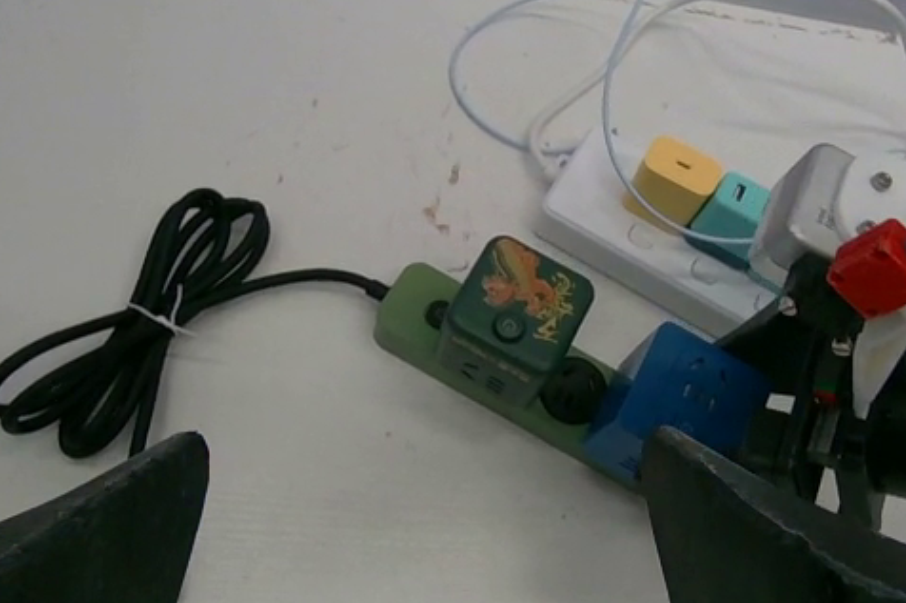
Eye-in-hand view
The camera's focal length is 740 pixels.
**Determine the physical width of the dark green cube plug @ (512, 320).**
2.2 in

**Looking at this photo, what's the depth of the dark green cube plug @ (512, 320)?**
13.0 in

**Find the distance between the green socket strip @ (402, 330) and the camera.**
15.4 in

